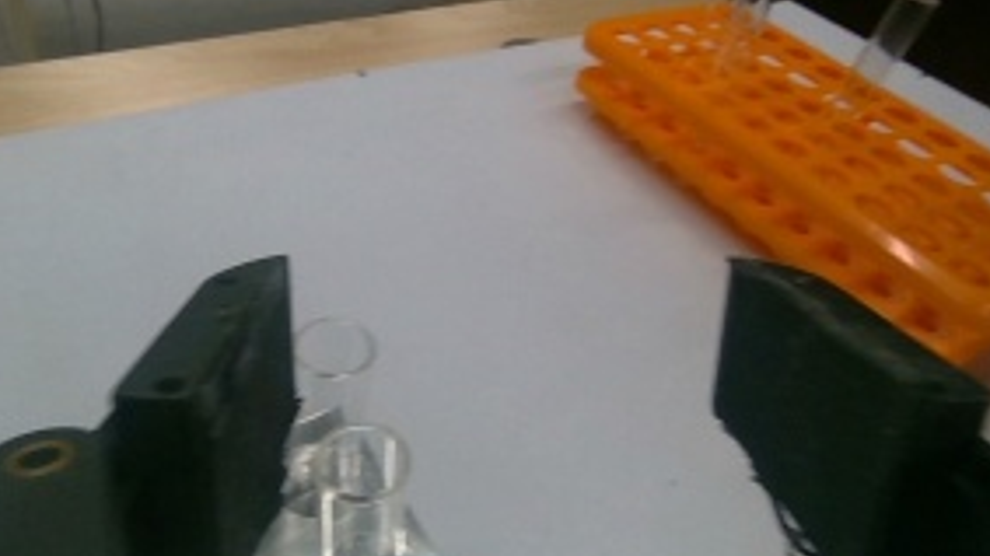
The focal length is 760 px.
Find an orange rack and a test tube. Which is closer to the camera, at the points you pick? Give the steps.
Orange rack: at (876, 201), depth ≈ 32.0 cm
Test tube: at (362, 466), depth ≈ 16.3 cm
Comparison: 16.3 < 32.0
Closer to the camera: test tube
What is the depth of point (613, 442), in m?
0.268
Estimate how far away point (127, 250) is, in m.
0.303
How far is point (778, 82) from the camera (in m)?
0.391
